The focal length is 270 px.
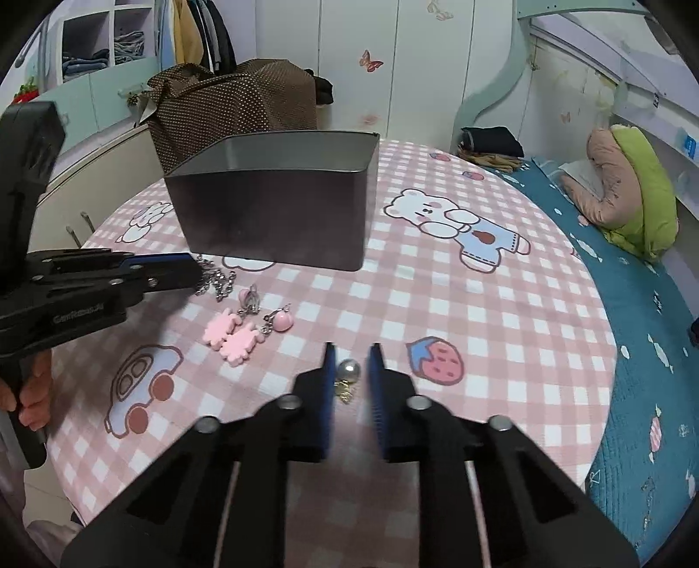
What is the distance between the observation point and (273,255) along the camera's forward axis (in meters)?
0.178

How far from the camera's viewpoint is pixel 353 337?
140mm

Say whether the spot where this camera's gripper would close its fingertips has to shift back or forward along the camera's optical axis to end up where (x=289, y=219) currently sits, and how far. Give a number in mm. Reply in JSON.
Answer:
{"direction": "forward", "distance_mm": 26}

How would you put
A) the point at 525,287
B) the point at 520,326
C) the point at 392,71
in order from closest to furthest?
the point at 520,326 → the point at 525,287 → the point at 392,71

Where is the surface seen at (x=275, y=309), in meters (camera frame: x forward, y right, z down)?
(0.153, -0.043, 0.014)

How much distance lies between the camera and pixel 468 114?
115.8 centimetres

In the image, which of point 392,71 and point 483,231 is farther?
point 392,71

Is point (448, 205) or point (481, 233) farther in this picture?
point (448, 205)

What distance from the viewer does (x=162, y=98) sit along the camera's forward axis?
0.609m

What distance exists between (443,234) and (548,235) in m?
0.127

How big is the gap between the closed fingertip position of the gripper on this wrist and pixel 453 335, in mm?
58

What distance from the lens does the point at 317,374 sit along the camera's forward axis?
9.6cm

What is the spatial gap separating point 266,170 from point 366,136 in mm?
100

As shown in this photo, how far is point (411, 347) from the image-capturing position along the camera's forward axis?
13.5 cm

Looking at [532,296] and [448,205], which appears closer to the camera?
[532,296]

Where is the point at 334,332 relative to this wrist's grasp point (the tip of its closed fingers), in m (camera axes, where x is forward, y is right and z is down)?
(0.013, -0.009, -0.011)

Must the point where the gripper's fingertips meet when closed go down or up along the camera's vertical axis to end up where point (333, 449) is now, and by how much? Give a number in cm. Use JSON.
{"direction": "down", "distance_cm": 3.3}

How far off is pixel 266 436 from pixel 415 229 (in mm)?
188

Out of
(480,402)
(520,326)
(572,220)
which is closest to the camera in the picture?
(480,402)

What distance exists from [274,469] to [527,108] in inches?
70.03

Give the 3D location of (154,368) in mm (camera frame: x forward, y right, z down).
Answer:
(118, -110, 48)

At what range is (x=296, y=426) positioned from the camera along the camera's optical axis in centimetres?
7.0

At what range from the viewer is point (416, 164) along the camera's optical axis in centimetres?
31.9

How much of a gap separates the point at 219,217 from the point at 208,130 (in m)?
0.789

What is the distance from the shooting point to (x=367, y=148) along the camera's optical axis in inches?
6.45

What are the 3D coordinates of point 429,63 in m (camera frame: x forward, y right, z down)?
(1.007, 0.416, -1.147)

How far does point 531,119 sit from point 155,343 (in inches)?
71.50
